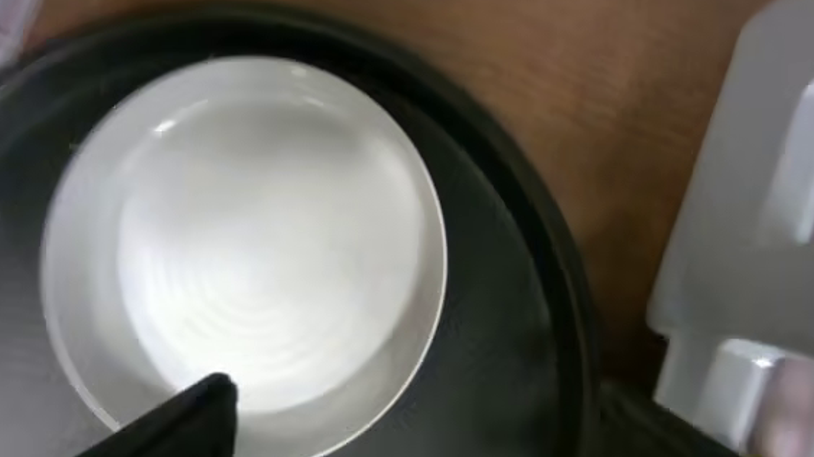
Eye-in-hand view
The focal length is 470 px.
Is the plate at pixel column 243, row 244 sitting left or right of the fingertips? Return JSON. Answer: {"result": "left"}
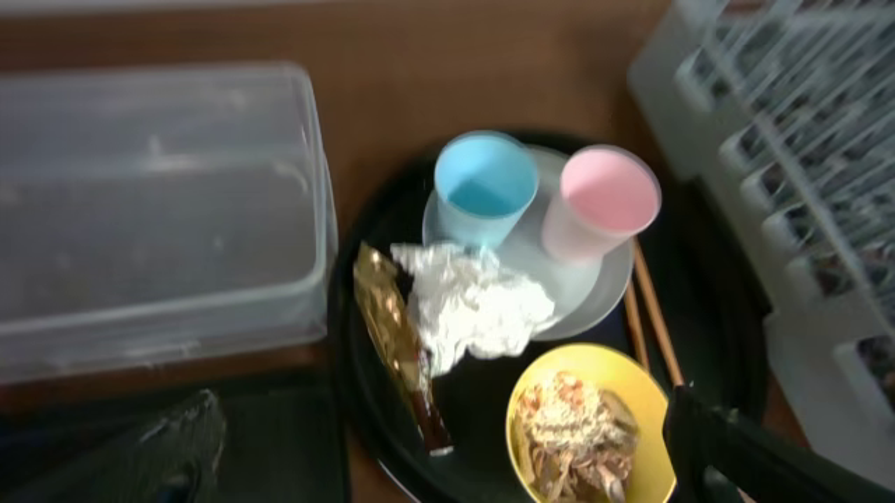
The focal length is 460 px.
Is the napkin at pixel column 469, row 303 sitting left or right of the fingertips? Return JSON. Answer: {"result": "right"}
